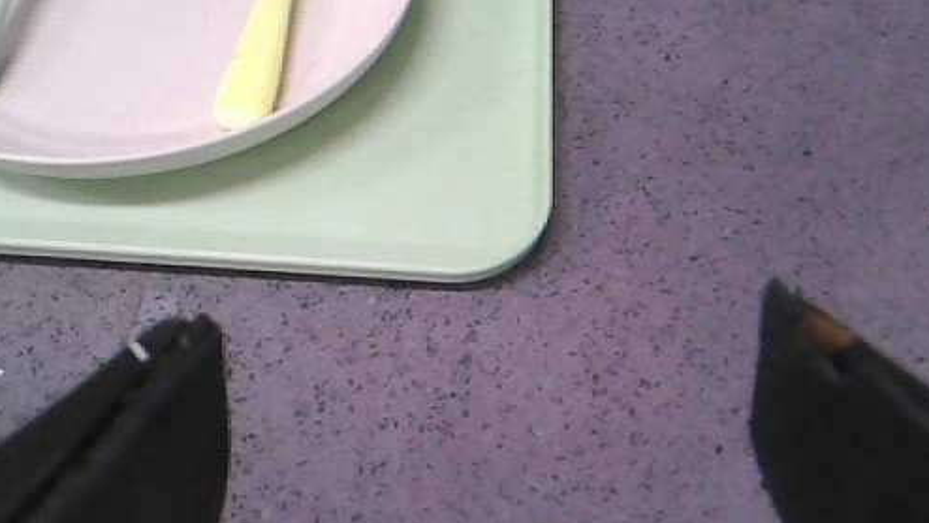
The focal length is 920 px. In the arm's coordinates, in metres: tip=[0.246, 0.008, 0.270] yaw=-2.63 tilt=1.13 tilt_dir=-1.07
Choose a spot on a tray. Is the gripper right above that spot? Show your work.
Tray: pixel (420, 179)
Going straight down, the gripper lands: below the image
Error right in the image ≈ -0.022 m
Error up in the image ≈ 0.164 m
Image right, in the arm's axes = (cos(yaw), sin(yaw)) = (cos(-2.63), sin(-2.63)) = (-0.872, -0.490)
Image up, in the arm's axes = (-sin(yaw), cos(yaw)) = (0.490, -0.872)
Move = error right * image right + error up * image up = -0.022 * (-0.872, -0.490) + 0.164 * (0.490, -0.872) = (0.100, -0.132) m
New position = tip + move = (0.246, 0.008) + (0.100, -0.132) = (0.346, -0.124) m
Length of the move = sqrt(0.100^2 + (-0.132)^2) = 0.166 m
Lined up (within 0.02 m)? 0.166 >= 0.02, so no
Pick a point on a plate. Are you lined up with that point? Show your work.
Plate: pixel (126, 25)
Going straight down, the gripper lands: below the image
Error right in the image ≈ -0.146 m
Error up in the image ≈ 0.245 m
Image right, in the arm's axes = (cos(yaw), sin(yaw)) = (cos(-2.63), sin(-2.63)) = (-0.872, -0.490)
Image up, in the arm's axes = (-sin(yaw), cos(yaw)) = (0.490, -0.872)
Move = error right * image right + error up * image up = -0.146 * (-0.872, -0.490) + 0.245 * (0.490, -0.872) = (0.247, -0.142) m
New position = tip + move = (0.246, 0.008) + (0.247, -0.142) = (0.493, -0.134) m
Length of the move = sqrt(0.247^2 + (-0.142)^2) = 0.285 m
Lined up (within 0.02 m)? 0.285 >= 0.02, so no
